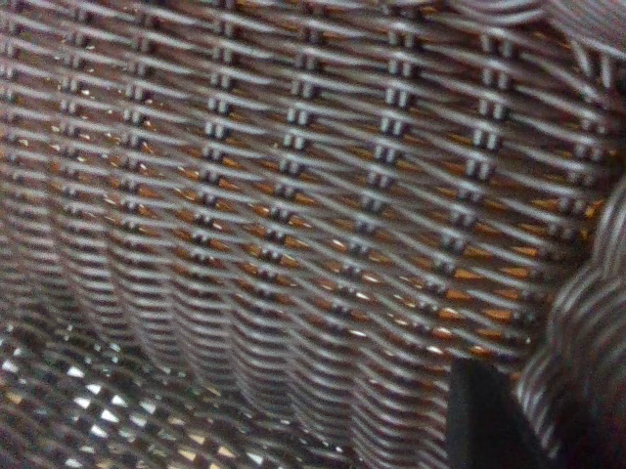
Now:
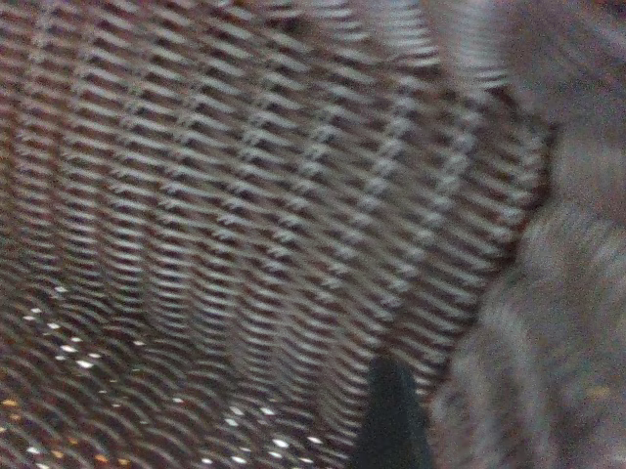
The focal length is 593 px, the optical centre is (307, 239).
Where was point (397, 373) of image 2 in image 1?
on the gripper
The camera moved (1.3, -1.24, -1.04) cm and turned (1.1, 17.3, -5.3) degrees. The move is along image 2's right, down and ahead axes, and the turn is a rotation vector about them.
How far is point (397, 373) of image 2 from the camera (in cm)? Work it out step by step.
In image 1: it moves with the camera, so can't triangulate
Depth by eye ≈ 11.4 cm
